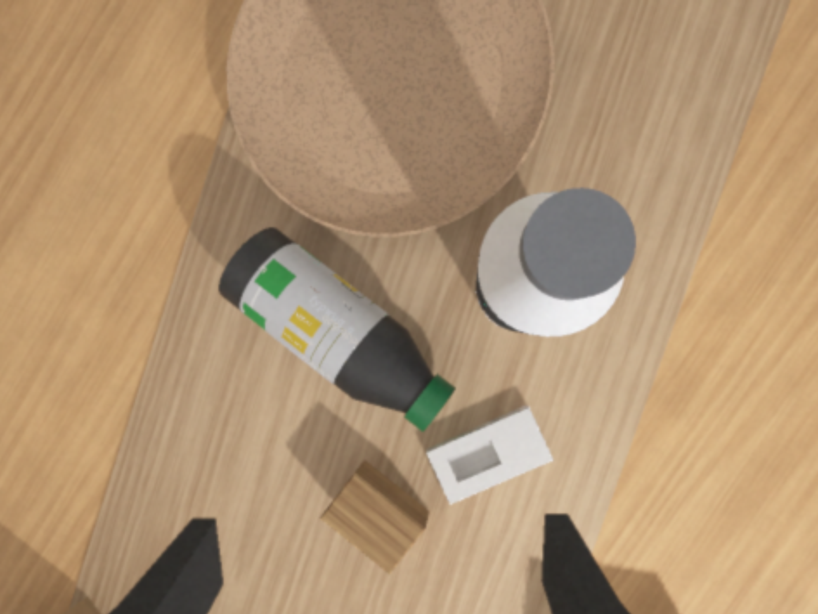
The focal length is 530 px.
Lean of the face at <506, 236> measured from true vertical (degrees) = 22
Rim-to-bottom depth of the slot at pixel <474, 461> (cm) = 0.8
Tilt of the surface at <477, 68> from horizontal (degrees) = 0
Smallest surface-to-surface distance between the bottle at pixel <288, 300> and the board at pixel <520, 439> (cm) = 1.6
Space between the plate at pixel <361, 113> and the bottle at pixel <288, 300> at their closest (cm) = 1.5
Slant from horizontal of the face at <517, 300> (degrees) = 68
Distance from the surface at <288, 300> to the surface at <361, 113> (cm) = 12.2
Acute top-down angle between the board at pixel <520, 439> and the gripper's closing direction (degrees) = 24
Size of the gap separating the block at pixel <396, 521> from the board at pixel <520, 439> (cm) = 1.4
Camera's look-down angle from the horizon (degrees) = 83
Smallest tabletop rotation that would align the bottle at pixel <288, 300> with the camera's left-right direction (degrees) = 37
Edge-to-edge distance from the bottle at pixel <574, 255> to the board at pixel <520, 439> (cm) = 4.2
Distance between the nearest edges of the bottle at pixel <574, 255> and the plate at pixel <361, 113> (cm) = 2.3
